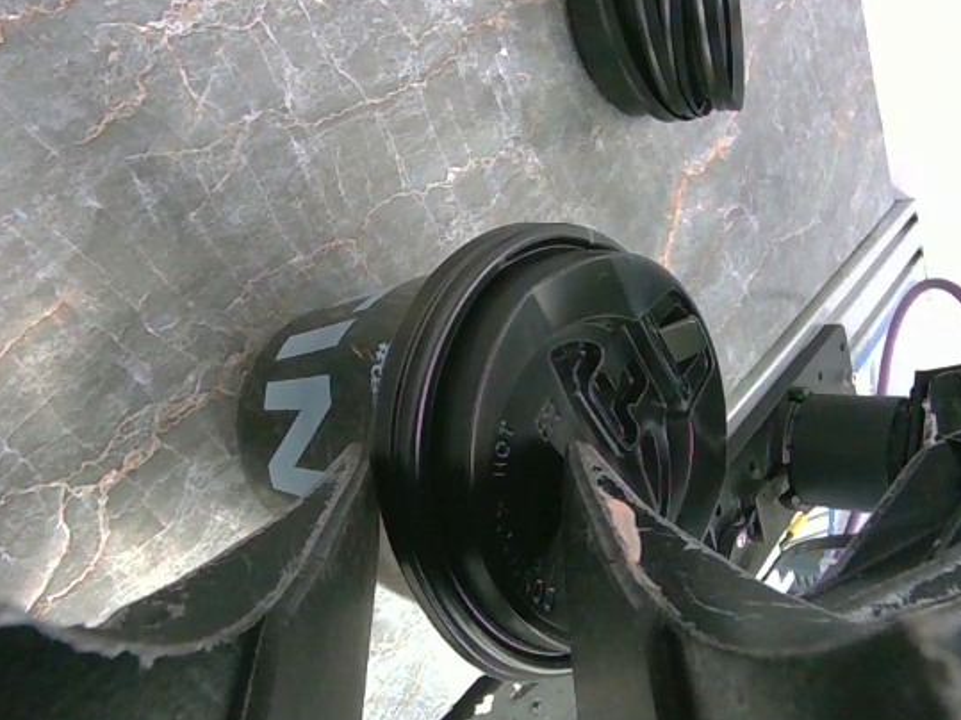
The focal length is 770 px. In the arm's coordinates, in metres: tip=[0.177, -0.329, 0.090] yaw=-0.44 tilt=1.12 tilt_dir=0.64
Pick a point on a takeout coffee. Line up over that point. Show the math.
Takeout coffee: at (514, 401)
Going straight down, the gripper lands at: (469, 463)
Offset right in the image ≈ -0.004 m
Offset up in the image ≈ 0.011 m
Image right, in the arm's axes = (cos(yaw), sin(yaw)) = (cos(-0.44), sin(-0.44)) = (0.905, -0.426)
Image up, in the arm's axes = (-sin(yaw), cos(yaw)) = (0.426, 0.905)
Move = offset right × image right + offset up × image up = -0.004 × (0.905, -0.426) + 0.011 × (0.426, 0.905) = (0.001, 0.012) m
New position = tip + move = (0.177, -0.329) + (0.001, 0.012) = (0.178, -0.317) m
Length of the move = √(0.001² + 0.012²) = 0.012 m
Lined up to begin with (within 0.02 m)? 0.012 < 0.02, so yes
